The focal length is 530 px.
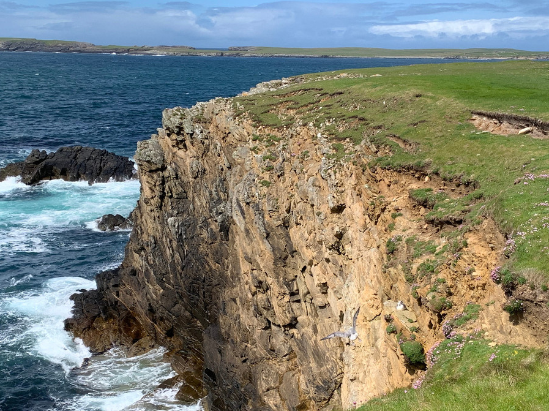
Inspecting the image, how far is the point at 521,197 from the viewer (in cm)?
1626

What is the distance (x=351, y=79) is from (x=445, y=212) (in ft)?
74.3

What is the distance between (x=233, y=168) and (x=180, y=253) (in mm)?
6266

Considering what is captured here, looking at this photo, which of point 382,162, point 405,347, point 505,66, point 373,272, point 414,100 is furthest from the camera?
point 505,66

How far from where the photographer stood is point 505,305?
1296cm

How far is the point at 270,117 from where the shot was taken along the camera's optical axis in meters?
31.3

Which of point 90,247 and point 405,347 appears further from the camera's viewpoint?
point 90,247

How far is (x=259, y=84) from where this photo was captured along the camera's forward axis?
4471cm

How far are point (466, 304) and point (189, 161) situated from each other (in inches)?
884

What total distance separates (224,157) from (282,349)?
12.7 meters

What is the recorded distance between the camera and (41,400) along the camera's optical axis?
87.2ft

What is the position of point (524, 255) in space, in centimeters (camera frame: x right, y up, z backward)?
(651, -129, -1361)

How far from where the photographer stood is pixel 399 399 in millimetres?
11873

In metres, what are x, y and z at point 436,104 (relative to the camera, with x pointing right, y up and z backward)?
(8.41, 5.25, -27.42)

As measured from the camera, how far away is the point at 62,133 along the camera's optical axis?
7903 centimetres

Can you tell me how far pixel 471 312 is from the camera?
44.8 feet

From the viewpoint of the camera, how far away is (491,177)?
61.3 ft

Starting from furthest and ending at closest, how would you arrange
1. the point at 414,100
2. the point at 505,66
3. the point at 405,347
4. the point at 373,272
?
1. the point at 505,66
2. the point at 414,100
3. the point at 373,272
4. the point at 405,347

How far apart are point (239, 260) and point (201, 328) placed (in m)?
6.18

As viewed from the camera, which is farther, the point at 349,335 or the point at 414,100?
the point at 414,100

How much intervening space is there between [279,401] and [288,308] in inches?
155

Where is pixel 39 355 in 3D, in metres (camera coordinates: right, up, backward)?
(-13.42, -8.57, -29.96)

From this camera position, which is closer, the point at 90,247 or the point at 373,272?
the point at 373,272
